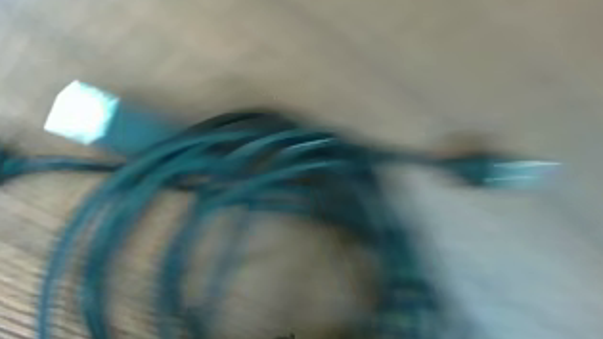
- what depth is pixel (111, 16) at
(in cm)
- Its depth is about 17.9cm.
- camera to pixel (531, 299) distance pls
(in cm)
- It's about 26.2cm away.
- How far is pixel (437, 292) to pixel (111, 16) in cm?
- Roughly 15.4cm.
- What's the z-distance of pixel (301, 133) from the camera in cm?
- Roughly 20.4cm from the viewpoint.
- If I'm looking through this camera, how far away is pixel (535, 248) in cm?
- Approximately 26.0cm.
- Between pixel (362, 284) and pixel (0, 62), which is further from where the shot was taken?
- Looks like pixel (362, 284).
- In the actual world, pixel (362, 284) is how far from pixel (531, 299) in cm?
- Estimated: 8.4cm.
